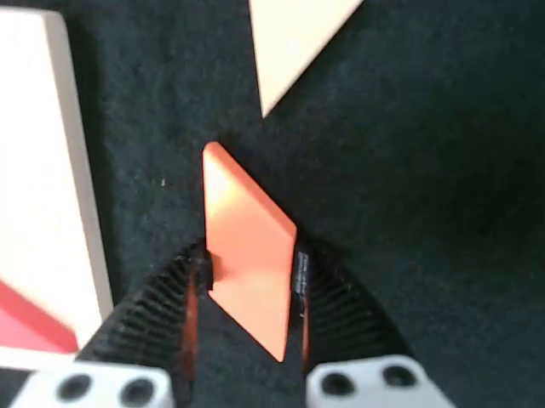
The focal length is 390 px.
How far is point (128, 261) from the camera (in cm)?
12.5
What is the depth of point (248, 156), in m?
0.106
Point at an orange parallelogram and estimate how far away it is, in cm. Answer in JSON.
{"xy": [248, 217], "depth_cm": 10.7}
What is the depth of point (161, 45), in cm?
9.3
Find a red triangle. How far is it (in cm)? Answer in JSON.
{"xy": [21, 326], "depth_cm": 13.1}
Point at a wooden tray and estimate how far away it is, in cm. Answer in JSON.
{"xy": [43, 170], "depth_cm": 11.0}
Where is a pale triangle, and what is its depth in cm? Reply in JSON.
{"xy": [294, 43], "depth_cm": 8.5}
